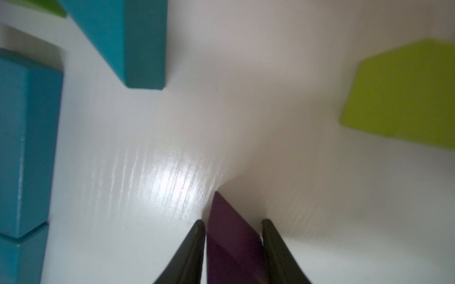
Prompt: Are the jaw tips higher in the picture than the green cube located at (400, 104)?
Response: No.

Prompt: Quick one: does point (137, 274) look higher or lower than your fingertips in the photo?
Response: Point (137, 274) is lower in the photo.

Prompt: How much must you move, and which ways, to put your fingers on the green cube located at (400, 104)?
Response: Your fingertips get to the green cube located at (400, 104) if you move the hand 2.4 inches to the right, 2.9 inches up and 0.2 inches back.

